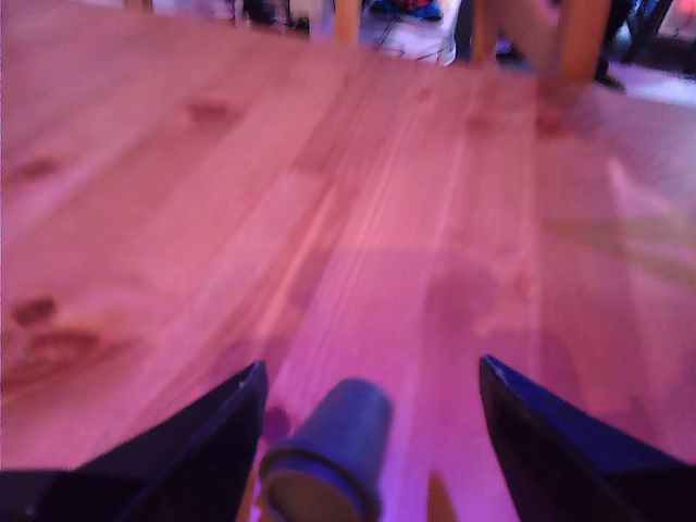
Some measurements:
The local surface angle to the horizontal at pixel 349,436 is 31°.
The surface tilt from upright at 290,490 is 18°.
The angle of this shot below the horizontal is 43°.
